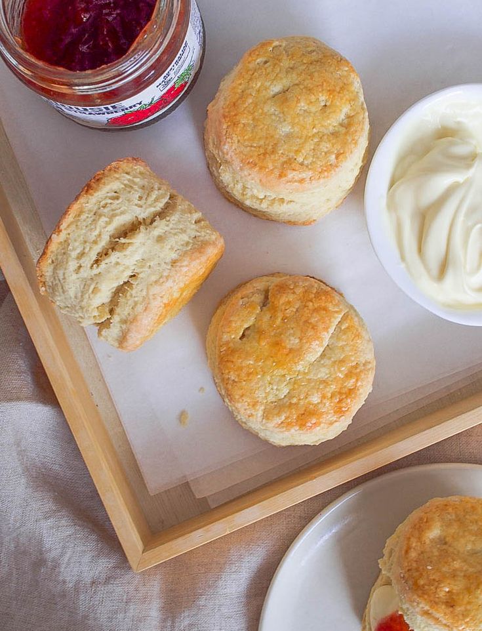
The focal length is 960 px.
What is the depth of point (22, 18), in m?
0.33
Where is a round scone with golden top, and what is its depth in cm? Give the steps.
Position in the image: (287, 131)
Edge pixels: (271, 219), (304, 38)
Size in pixels = sqrt((304 - 271)^2 + (219 - 38)^2) = 184 px
True size: about 6.5 cm
Depth = focal length * true size / size in pixels = 960 * 6.5 / 184 = 33.9 cm
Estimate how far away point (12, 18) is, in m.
0.32
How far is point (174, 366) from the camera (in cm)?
37.6
